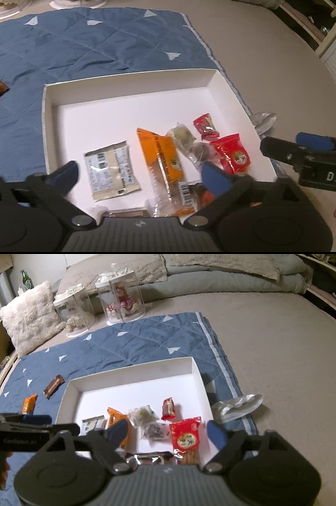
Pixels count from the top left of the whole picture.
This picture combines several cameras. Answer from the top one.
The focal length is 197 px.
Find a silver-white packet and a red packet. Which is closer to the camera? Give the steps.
Silver-white packet: pixel (110, 170), depth ≈ 26.4 cm
Red packet: pixel (233, 157), depth ≈ 29.0 cm
Comparison: 26.4 < 29.0
Answer: silver-white packet
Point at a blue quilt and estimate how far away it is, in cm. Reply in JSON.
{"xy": [101, 41], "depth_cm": 41.8}
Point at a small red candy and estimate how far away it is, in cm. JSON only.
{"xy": [206, 127], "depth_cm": 32.3}
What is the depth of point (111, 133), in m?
0.304
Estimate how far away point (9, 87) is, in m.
0.311
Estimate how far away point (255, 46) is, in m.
0.622
